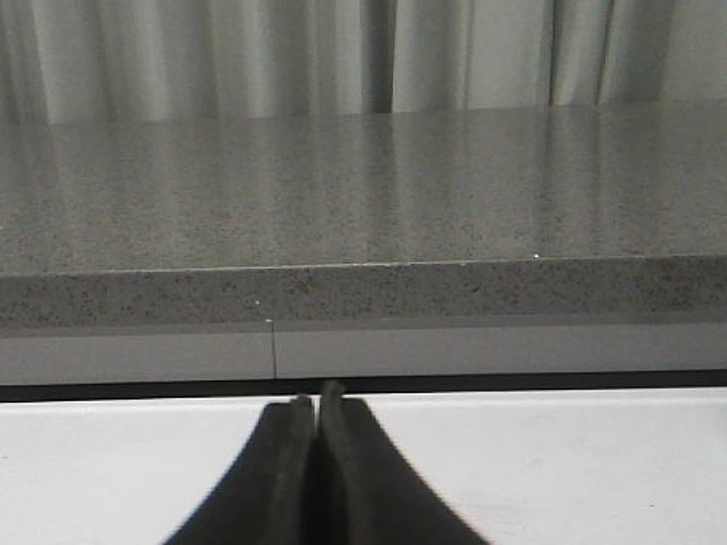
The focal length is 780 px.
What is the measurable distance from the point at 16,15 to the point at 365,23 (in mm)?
480

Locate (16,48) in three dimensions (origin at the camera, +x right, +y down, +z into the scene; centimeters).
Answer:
(-48.8, -31.5, 108.1)

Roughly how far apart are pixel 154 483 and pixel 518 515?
206mm

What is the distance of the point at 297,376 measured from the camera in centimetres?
55.2

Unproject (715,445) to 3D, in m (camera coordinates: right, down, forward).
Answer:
(0.207, 0.102, 0.482)

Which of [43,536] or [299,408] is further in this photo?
[43,536]

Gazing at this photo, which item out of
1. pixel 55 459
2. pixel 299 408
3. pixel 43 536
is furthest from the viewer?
pixel 55 459

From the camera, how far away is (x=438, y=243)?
0.55 meters

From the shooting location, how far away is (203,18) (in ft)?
3.60

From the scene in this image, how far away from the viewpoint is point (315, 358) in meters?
0.55

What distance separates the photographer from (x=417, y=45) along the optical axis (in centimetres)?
108.4

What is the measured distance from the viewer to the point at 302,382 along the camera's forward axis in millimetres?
554

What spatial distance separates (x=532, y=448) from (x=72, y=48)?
881 millimetres

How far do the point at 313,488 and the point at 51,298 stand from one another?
0.46 metres

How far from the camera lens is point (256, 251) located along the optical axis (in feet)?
1.78

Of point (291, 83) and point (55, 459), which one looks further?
point (291, 83)

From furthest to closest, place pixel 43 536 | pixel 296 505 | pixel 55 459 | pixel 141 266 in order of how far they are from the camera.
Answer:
pixel 141 266
pixel 55 459
pixel 43 536
pixel 296 505

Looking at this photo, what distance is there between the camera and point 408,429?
0.50 metres

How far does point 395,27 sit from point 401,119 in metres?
0.12

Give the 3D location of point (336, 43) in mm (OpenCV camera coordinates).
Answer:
(-38, -317, 1089)

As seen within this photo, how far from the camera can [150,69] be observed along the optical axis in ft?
3.54

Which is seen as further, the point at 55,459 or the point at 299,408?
the point at 55,459

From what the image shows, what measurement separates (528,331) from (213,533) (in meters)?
0.47
